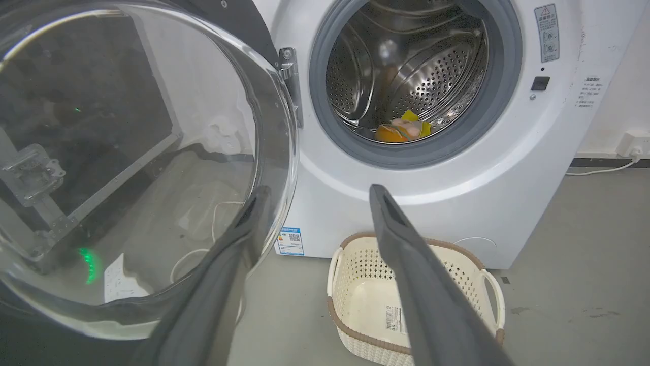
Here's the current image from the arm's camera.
The point at column 554, row 146 is how far from the camera in centimetres? -> 41.8 cm
Need the closer of the point at column 476, row 117 and the point at column 318, row 325 to the camera. -> the point at column 476, row 117
farther from camera: the point at column 368, row 270 or the point at column 557, row 50? -> the point at column 368, row 270
The point at column 251, row 305 vs the point at column 597, row 96: is the first one nearer the camera? -> no
Please determine how far apart the point at column 368, row 270 and the point at column 557, row 50 are. Report lengths in centimetres. -> 56.8 cm
How far is the point at column 251, row 305 from the point at column 476, row 117 in centimetres? -> 65.3 cm
